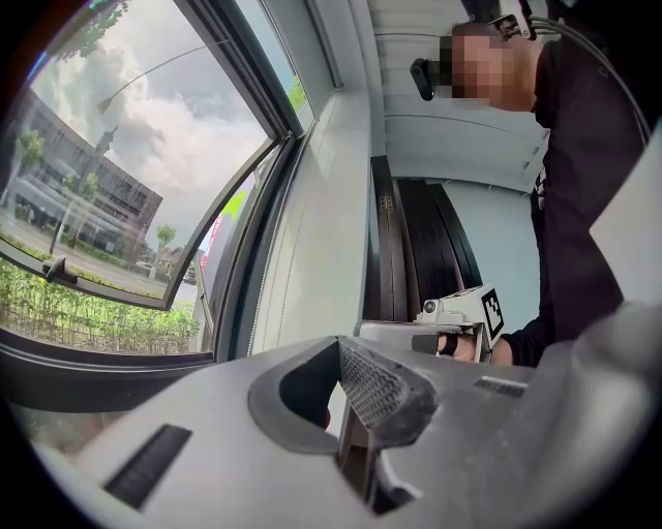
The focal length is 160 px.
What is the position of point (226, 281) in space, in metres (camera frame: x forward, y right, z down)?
(0.321, -0.247, 0.042)

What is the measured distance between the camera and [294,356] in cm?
7.7

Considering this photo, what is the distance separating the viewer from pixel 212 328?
1.005 ft

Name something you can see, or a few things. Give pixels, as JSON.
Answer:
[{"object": "long building", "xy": [77, 190]}, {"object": "green hedge", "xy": [92, 314]}]

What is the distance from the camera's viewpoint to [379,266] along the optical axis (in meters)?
0.379

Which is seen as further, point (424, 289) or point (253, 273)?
point (424, 289)

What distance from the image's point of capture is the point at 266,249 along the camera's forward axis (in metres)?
0.386

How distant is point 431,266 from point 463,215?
1468 millimetres

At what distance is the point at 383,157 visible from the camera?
49.9cm

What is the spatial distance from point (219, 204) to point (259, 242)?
23.9 centimetres

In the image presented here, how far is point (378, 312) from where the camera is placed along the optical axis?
34.1cm

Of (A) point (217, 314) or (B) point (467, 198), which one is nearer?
(A) point (217, 314)

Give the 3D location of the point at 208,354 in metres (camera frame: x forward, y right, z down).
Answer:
(0.262, -0.273, 0.202)

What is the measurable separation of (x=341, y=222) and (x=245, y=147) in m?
0.460

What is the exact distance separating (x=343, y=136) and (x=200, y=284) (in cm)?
70.0

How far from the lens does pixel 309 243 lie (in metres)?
0.375

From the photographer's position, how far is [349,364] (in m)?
0.090

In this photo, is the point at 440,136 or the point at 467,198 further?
the point at 467,198
